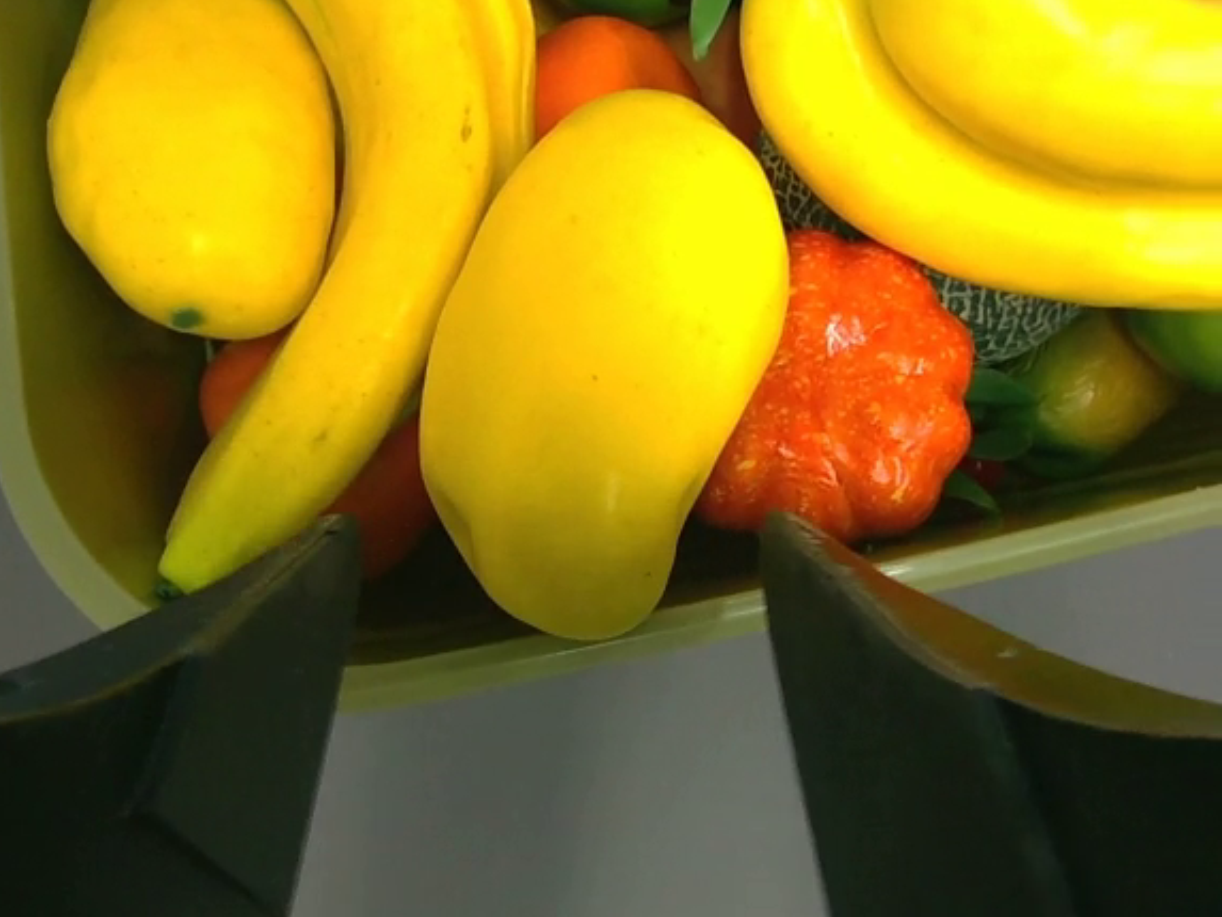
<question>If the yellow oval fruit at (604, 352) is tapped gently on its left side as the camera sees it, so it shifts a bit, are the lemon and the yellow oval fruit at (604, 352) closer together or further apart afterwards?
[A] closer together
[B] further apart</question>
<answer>B</answer>
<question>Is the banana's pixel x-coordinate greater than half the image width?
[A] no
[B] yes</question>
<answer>A</answer>
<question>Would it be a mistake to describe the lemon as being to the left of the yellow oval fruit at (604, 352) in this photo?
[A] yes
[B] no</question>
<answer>B</answer>
